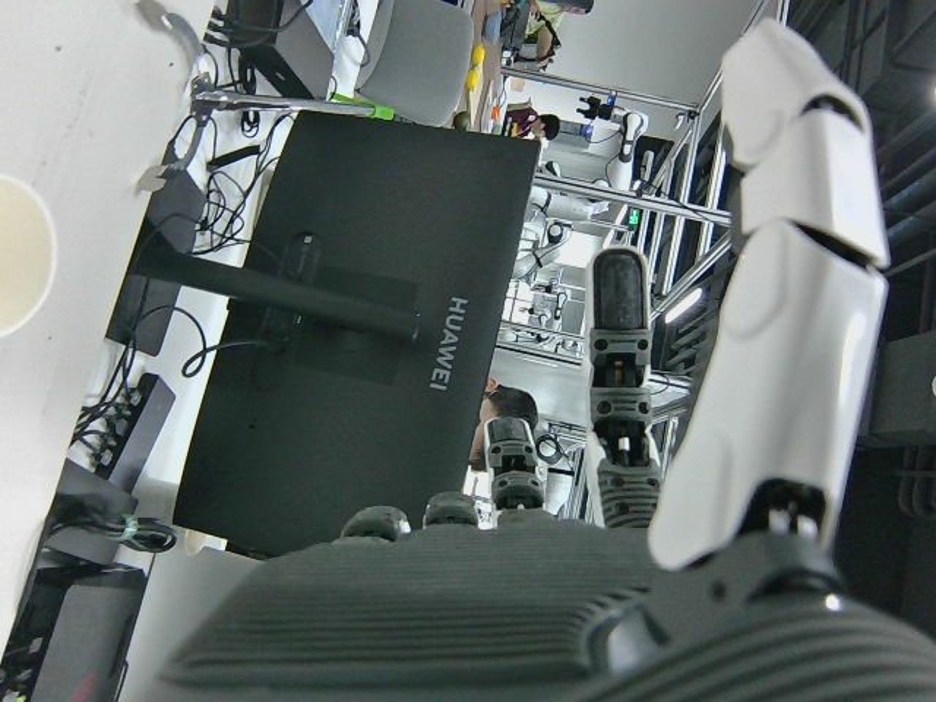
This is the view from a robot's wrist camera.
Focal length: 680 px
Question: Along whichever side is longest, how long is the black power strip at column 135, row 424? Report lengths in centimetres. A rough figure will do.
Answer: ~13 centimetres

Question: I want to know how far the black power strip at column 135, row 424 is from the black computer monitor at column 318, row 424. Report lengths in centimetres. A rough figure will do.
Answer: ~23 centimetres

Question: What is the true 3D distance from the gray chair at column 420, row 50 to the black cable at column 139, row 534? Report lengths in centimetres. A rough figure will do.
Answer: ~161 centimetres

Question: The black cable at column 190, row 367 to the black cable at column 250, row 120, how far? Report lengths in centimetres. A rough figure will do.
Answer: ~35 centimetres

